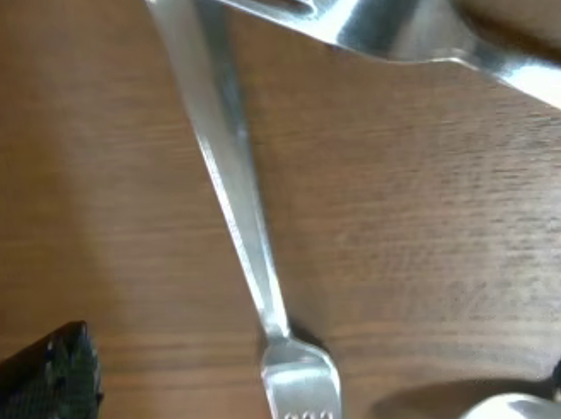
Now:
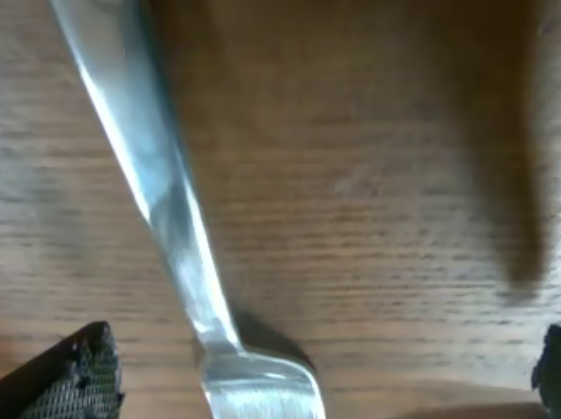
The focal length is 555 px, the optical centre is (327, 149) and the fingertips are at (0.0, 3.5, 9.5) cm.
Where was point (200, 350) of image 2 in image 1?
[264, 340]
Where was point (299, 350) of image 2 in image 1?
[323, 344]
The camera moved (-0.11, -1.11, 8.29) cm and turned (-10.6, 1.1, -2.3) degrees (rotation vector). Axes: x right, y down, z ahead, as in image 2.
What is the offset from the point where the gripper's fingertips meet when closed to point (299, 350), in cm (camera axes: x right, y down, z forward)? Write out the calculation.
Match in image 1: (323, 344)
Lens distortion: small
Corrected for the turn = (323, 344) rotated by (10.6, -1.1, 2.3) degrees = (307, 234)
Disparity in y = 234 − 350 = -116 px
Pixels from centre = 234 − 149 = 85 px
Depth = (focal length × move down − pixels from centre × move ahead) ÷ disparity = (555 × (-1.11) − 85 × 8.29) ÷ (-116) = (-616.05 − 704.65) ÷ (-116) = -1320.7 ÷ (-116) = 11.4 cm
Right of the camera = (x − centre x) × depth ÷ focal length = (299 − 327) × 11.4 ÷ 555 = -0.6 cm
Down from the camera = (y − centre y) × depth ÷ focal length = (350 − 149) × 11.4 ÷ 555 = 4.1 cm
From the fingertips = (right, down, depth) − fingertips = (-0.6, 4.1, 11.4) − (0.0, 3.5, 9.5) = (-0.6, 0.6, 1.9) cm
Would closing now pinch that exact spot? maybe
